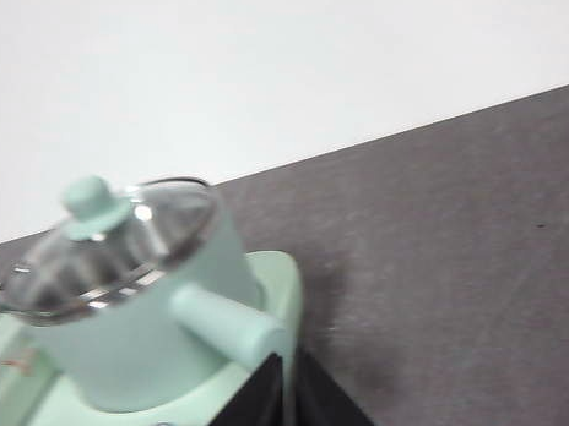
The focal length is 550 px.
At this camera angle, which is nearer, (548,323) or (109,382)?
(109,382)

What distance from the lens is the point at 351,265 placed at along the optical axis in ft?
1.69

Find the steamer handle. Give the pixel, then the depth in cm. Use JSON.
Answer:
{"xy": [228, 325], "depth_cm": 29.2}

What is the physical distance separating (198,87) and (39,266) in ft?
1.39

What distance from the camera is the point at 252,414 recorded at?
0.09 meters

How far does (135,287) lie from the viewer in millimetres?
322

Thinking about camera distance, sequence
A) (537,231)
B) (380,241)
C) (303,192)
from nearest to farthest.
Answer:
(537,231), (380,241), (303,192)

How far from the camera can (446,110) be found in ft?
2.35

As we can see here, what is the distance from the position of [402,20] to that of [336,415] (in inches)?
25.78

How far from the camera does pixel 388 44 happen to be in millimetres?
691

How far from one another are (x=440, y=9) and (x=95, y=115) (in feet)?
1.59

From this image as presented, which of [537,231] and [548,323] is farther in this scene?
[537,231]

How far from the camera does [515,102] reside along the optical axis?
691mm

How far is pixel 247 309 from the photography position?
293 mm

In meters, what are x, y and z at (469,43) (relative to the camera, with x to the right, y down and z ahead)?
(0.221, -0.203, 0.674)

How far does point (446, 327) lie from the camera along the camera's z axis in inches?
15.75

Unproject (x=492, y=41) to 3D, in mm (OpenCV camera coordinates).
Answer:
(246, -204, 668)

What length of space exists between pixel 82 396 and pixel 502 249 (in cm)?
34.1
